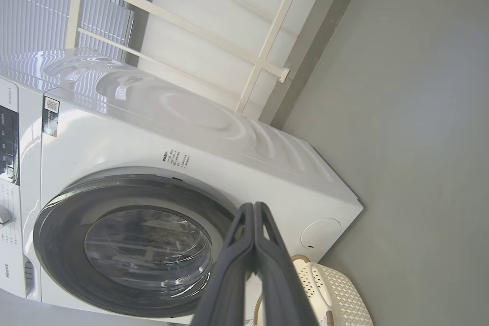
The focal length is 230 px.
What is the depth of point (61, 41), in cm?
102.0
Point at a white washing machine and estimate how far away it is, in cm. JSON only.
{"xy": [122, 166], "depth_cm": 41.5}
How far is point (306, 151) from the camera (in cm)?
68.4
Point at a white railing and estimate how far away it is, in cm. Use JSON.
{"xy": [260, 62], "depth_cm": 105.2}
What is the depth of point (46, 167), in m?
0.405
